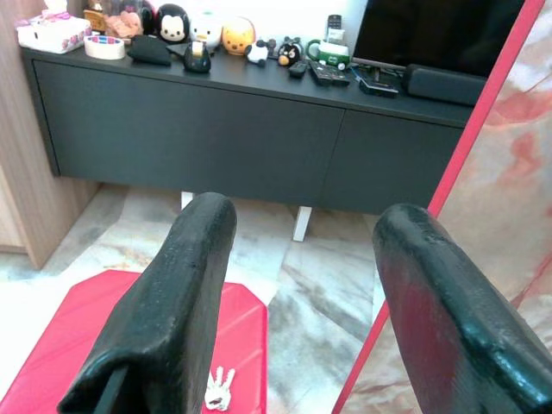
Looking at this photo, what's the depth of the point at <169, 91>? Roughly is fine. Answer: In camera coordinates, the point at <169, 91> has a depth of 85 cm.
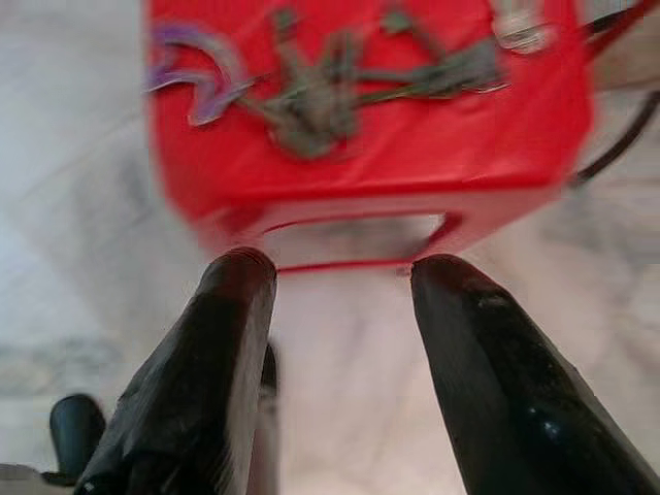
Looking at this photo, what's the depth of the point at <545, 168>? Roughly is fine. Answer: In camera coordinates, the point at <545, 168> has a depth of 23 cm.
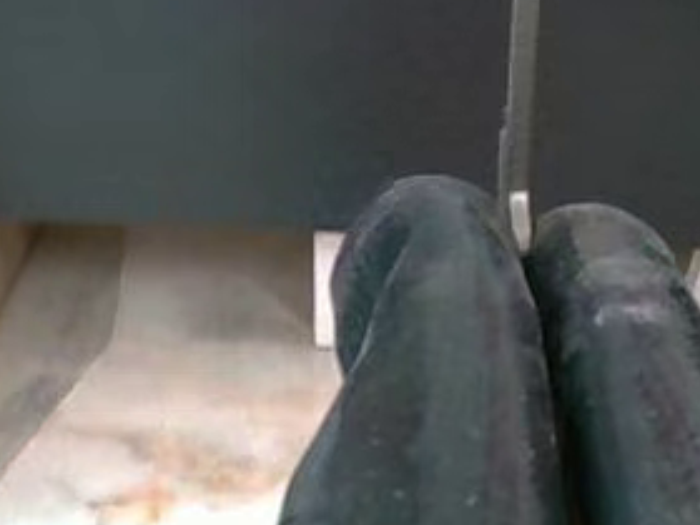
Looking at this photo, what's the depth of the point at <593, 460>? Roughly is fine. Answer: In camera coordinates, the point at <593, 460> has a depth of 6 cm.
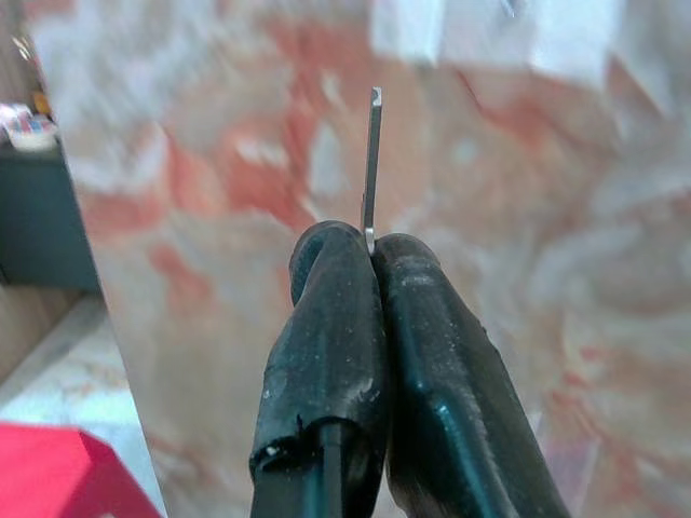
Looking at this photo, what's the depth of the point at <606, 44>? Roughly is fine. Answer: In camera coordinates, the point at <606, 44> has a depth of 18 cm.
